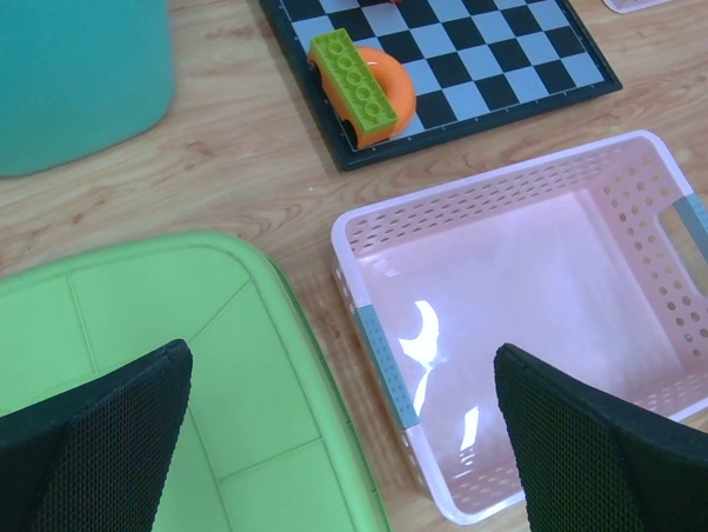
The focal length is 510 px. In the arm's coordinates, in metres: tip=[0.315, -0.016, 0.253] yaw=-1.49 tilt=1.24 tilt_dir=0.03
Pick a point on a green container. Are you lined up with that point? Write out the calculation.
Green container: at (269, 499)
Spot straight below the gripper: (301, 415)
Gap right in the image ≈ -0.015 m
Gap up in the image ≈ -0.047 m
Image right, in the arm's axes = (cos(yaw), sin(yaw)) = (cos(-1.49), sin(-1.49)) = (0.081, -0.997)
Image up, in the arm's axes = (-sin(yaw), cos(yaw)) = (0.997, 0.081)
Move = gap right * image right + gap up * image up = -0.015 * (0.081, -0.997) + (-0.047) * (0.997, 0.081) = (-0.048, 0.011) m
Goal = tip + move = (0.315, -0.016) + (-0.048, 0.011) = (0.267, -0.005) m
Length of the move = sqrt((-0.048)^2 + 0.011^2) = 0.049 m
Lined up (within 0.02 m)? 0.049 >= 0.02, so no
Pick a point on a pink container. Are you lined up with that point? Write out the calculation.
Pink container: at (522, 255)
Spot straight below the gripper: (301, 415)
Gap right in the image ≈ 0.196 m
Gap up in the image ≈ 0.154 m
Image right, in the arm's axes = (cos(yaw), sin(yaw)) = (cos(-1.49), sin(-1.49)) = (0.081, -0.997)
Image up, in the arm's axes = (-sin(yaw), cos(yaw)) = (0.997, 0.081)
Move = gap right * image right + gap up * image up = 0.196 * (0.081, -0.997) + 0.154 * (0.997, 0.081) = (0.169, -0.183) m
Goal = tip + move = (0.315, -0.016) + (0.169, -0.183) = (0.484, -0.199) m
Length of the move = sqrt(0.169^2 + (-0.183)^2) = 0.249 m
Lined up (within 0.02 m)? 0.249 >= 0.02, so no
